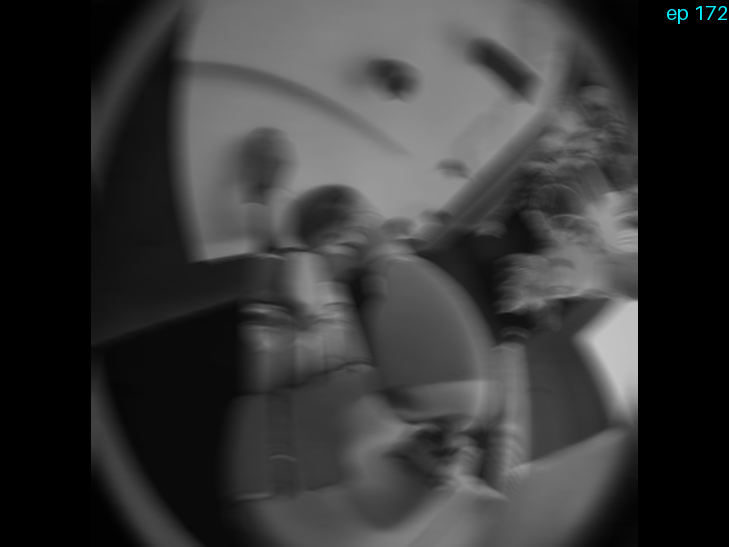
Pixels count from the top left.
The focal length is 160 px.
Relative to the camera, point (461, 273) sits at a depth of 1795 mm.
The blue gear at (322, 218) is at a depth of 119 mm.
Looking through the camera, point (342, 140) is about 87 mm away.
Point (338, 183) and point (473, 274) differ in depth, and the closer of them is point (338, 183).
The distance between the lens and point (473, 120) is 111 mm.
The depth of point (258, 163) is 49 mm.
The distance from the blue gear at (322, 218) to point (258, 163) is 71 mm.
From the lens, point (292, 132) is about 67 mm away.
